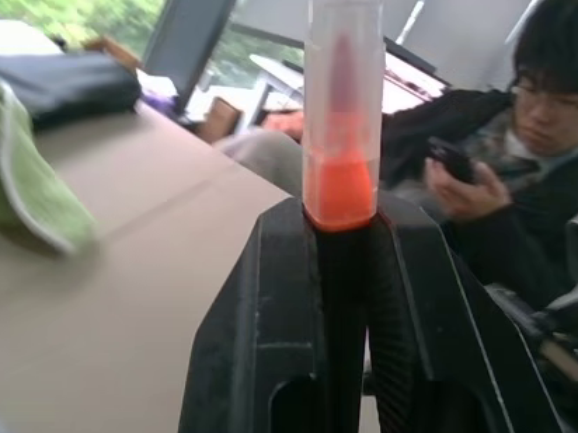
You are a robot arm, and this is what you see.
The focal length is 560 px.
pixel x=23, y=327 vs pixel x=505, y=348 nearer: pixel x=505, y=348
pixel x=574, y=23 camera depth: 82.2 cm
depth gap pixel x=547, y=41 vs pixel x=320, y=34: 75.8 cm
closer: pixel x=13, y=272 or pixel x=274, y=216: pixel x=274, y=216
